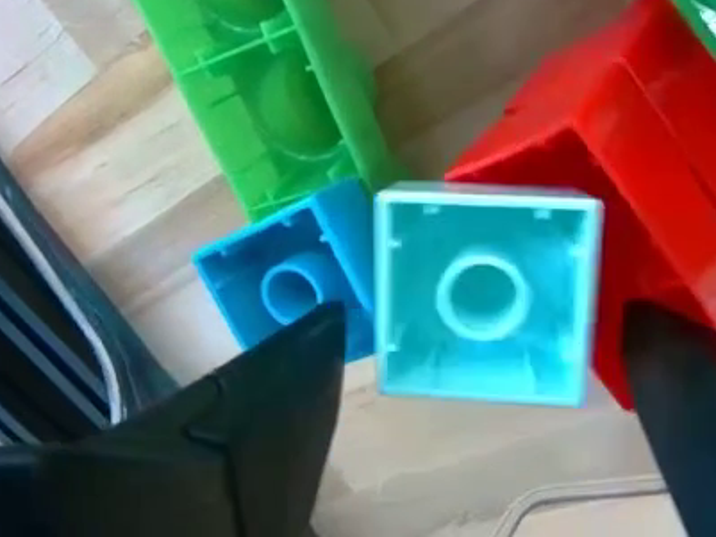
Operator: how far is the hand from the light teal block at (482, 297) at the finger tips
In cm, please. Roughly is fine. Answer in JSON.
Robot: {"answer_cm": 2}
